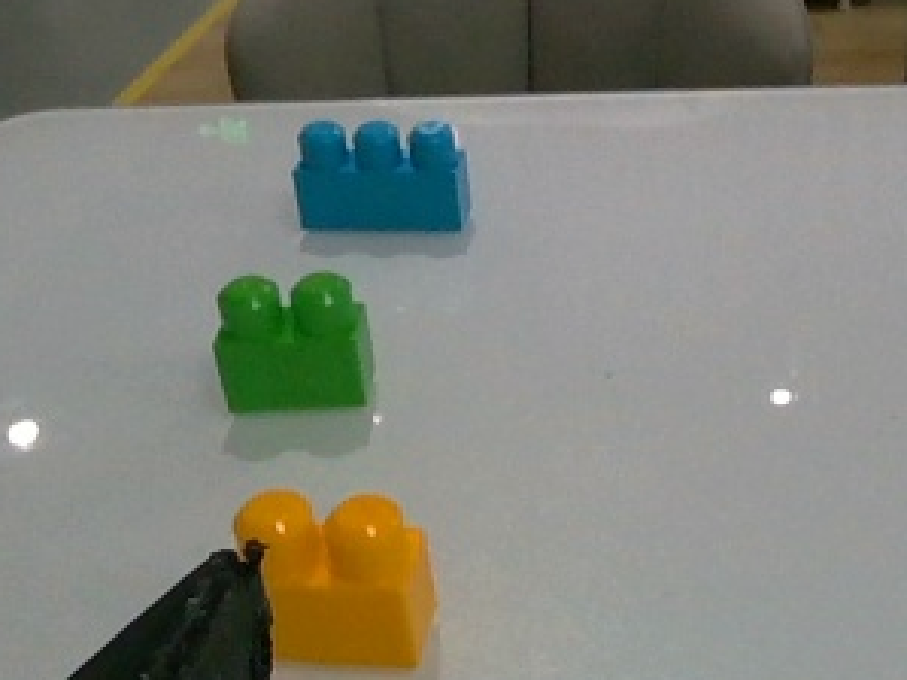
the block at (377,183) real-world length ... 9.7 cm
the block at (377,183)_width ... 6.2 cm
